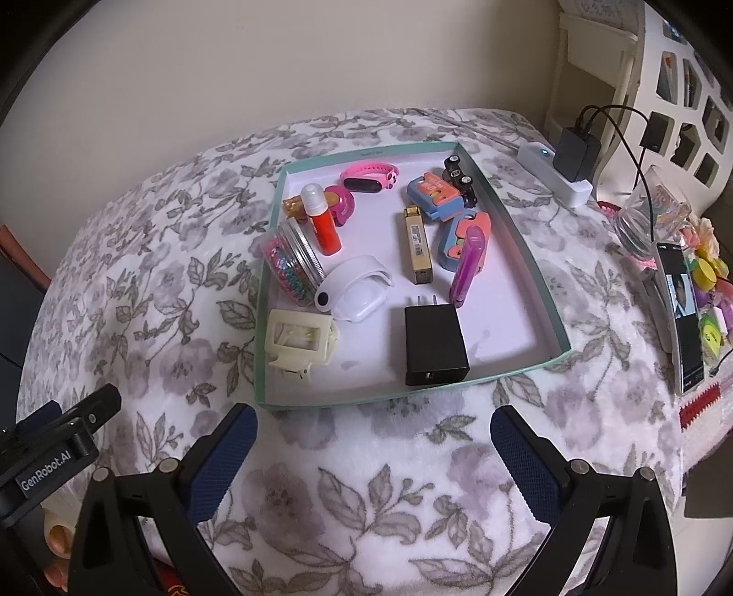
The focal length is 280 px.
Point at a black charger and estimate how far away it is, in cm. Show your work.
Position in the image: (433, 344)
Opposite edges: (432, 304), (438, 384)
Apparent size = √((438 − 432)² + (384 − 304)²) = 80 px
True size ≈ 5.6 cm
Distance from the camera = focal length × true size / apparent size = 280 × 5.6 / 80 = 19.6 cm
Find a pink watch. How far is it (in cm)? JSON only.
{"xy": [369, 179], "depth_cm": 28.8}
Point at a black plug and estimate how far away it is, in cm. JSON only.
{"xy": [577, 154], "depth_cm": 22.1}
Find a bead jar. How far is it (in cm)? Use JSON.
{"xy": [290, 261], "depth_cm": 19.4}
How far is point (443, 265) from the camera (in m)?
0.239
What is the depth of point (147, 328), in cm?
26.1
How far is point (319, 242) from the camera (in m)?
0.252
